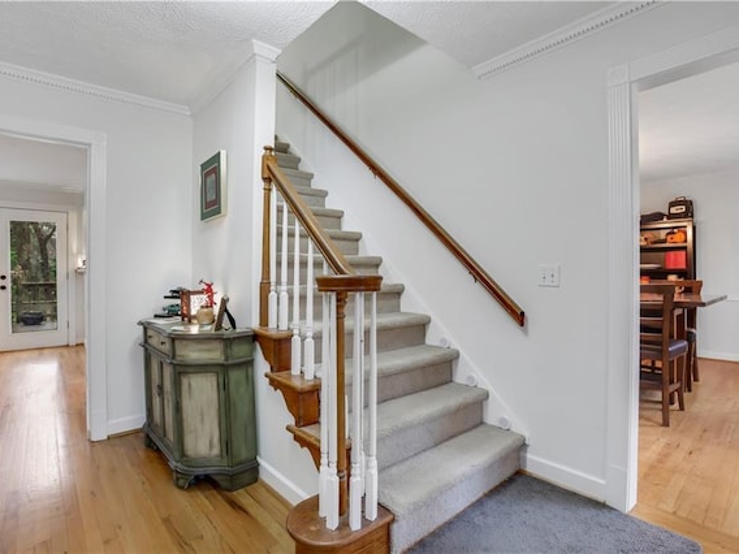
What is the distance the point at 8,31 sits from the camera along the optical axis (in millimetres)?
2180

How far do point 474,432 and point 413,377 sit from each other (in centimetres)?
43

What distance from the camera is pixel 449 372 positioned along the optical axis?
2617 mm

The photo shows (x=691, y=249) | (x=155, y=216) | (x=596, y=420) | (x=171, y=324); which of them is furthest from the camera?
(x=691, y=249)

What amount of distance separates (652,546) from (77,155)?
5.73 metres

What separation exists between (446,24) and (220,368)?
2087mm

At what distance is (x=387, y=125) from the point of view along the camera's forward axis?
3.11 meters

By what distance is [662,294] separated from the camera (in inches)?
124

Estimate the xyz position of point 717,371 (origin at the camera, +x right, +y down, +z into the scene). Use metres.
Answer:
(3.93, 1.07, 4.90)

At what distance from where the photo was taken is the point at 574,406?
211 centimetres

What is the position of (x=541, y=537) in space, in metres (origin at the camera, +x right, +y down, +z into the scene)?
(0.70, 1.06, 1.74)

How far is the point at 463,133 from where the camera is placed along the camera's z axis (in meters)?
2.59

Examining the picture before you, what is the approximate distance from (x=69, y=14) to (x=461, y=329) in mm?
2635

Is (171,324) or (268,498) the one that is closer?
(268,498)

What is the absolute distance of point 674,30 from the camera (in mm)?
1822

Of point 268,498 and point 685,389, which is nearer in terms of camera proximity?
point 268,498

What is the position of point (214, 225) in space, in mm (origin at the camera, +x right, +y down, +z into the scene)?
(-1051, -346, 2850)

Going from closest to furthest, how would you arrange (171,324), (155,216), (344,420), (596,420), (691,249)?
(344,420) → (596,420) → (171,324) → (155,216) → (691,249)

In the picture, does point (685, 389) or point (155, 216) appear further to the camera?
point (685, 389)

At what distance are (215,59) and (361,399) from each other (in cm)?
216

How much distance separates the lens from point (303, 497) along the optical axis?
2003 millimetres

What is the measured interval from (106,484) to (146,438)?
52 centimetres

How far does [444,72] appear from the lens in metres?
2.70
